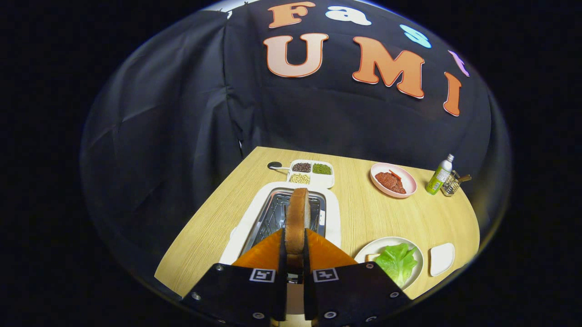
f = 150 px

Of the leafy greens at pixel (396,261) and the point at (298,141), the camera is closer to the leafy greens at pixel (396,261).
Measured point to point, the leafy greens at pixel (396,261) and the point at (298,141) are 749 millimetres apart.
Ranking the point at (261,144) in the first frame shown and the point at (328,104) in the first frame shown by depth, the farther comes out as the point at (261,144) in the first frame shown.
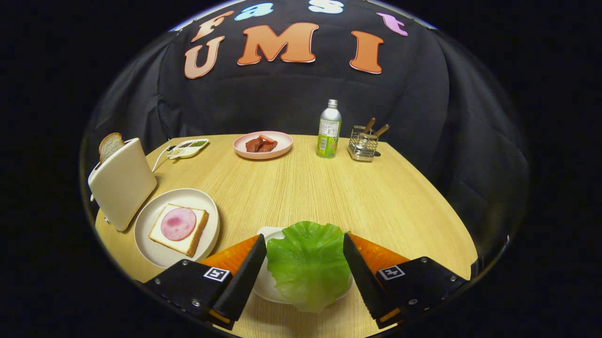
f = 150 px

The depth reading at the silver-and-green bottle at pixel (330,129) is 411 millimetres.
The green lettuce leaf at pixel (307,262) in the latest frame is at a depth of 162 millimetres.
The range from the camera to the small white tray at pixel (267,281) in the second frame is 143 millimetres.
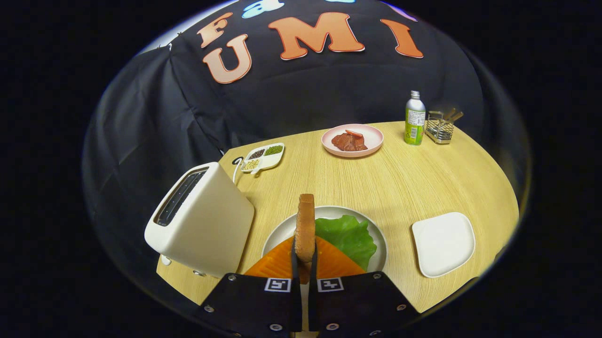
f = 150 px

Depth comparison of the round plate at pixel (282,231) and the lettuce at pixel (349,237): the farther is the round plate.
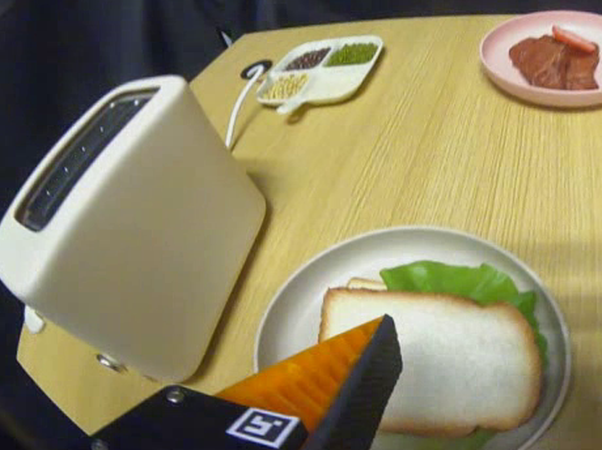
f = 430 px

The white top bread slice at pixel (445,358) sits 216 millimetres from the camera.
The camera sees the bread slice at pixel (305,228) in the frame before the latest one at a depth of 117 millimetres.
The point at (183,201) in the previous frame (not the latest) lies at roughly 180 millimetres from the camera.
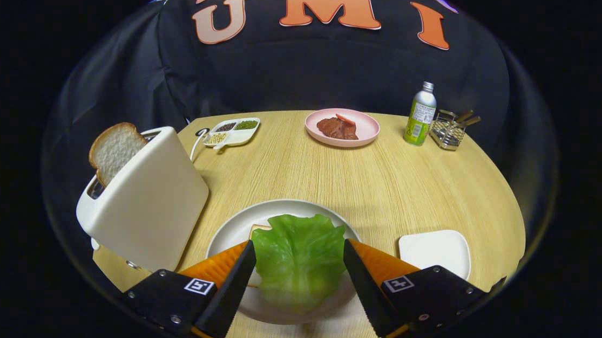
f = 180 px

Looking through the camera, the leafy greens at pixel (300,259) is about 164 millimetres away.
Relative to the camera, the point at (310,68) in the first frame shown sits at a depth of 521 millimetres.
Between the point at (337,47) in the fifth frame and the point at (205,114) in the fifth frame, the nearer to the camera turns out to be the point at (337,47) in the fifth frame.
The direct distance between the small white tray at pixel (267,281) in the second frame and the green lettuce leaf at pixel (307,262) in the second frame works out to 61 millimetres.
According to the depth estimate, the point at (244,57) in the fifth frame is 563 millimetres from the camera.
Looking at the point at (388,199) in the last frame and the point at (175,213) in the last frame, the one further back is the point at (388,199) in the last frame.
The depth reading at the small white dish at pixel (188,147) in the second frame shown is 460 millimetres.
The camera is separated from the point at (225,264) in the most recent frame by 97 millimetres.
